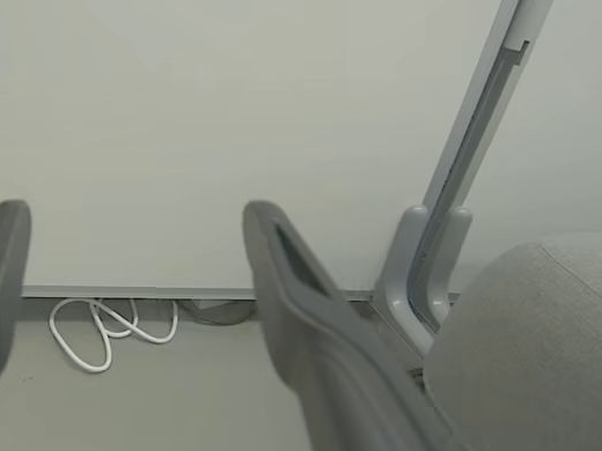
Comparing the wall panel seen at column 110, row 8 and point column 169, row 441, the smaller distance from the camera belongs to the wall panel seen at column 110, row 8.
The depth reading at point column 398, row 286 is 97 cm.
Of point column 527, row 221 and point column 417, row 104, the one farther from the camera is point column 527, row 221.
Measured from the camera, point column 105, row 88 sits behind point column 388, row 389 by 57 cm.
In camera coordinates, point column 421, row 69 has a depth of 79 cm.
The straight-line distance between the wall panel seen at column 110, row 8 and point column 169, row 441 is 52 cm.
